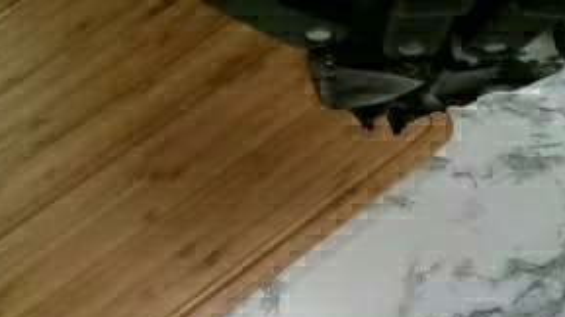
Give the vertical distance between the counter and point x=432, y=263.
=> 0.0 inches
